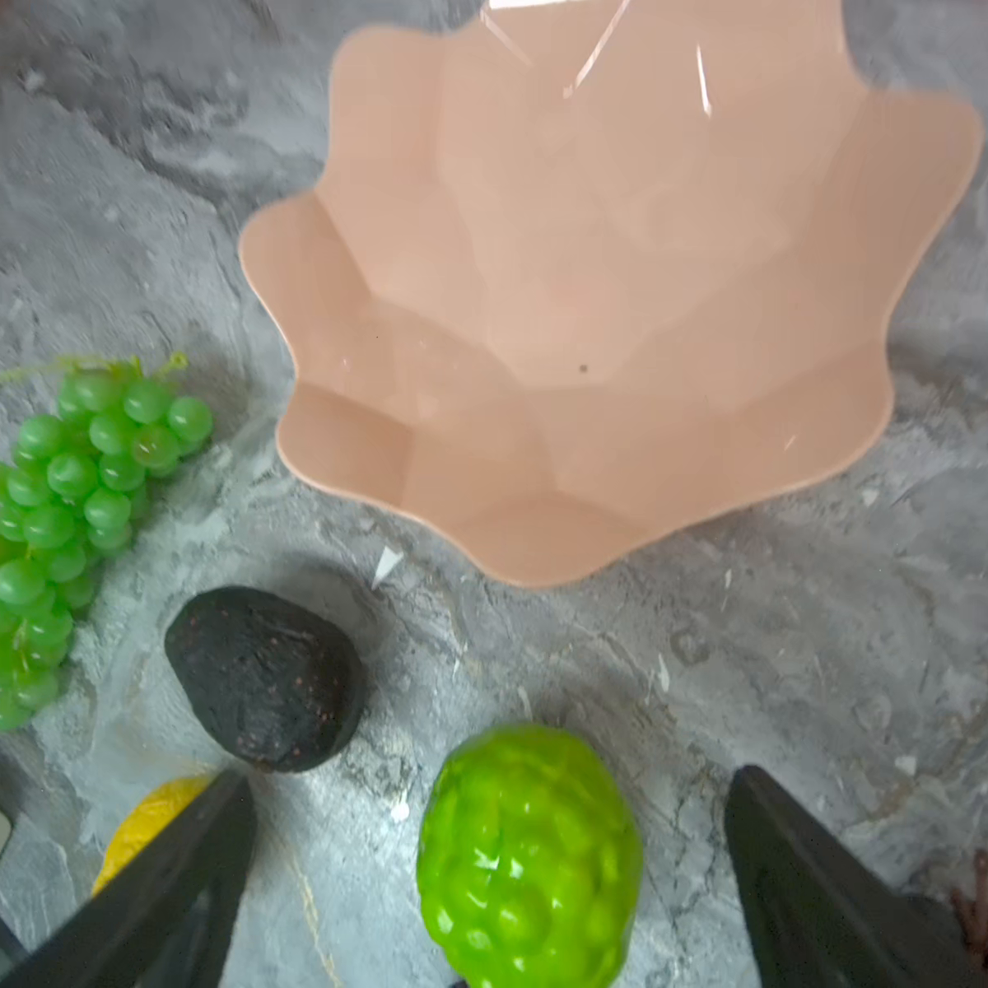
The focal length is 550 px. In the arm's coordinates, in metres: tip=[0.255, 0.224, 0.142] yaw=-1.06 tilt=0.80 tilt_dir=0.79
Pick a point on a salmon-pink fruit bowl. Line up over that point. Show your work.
Salmon-pink fruit bowl: pixel (589, 283)
Spot straight below the gripper: (556, 735)
Error right in the image ≈ 0.018 m
Error up in the image ≈ 0.176 m
Image right, in the arm's axes = (cos(yaw), sin(yaw)) = (cos(-1.06), sin(-1.06)) = (0.489, -0.872)
Image up, in the arm's axes = (-sin(yaw), cos(yaw)) = (0.872, 0.489)
Move = error right × image right + error up × image up = 0.018 × (0.489, -0.872) + 0.176 × (0.872, 0.489) = (0.162, 0.070) m
Goal = tip + move = (0.255, 0.224) + (0.162, 0.070) = (0.417, 0.294) m
Length of the move = √(0.162² + 0.070²) = 0.176 m
Lined up before moving (within 0.02 m)? 0.176 ≥ 0.02, so no
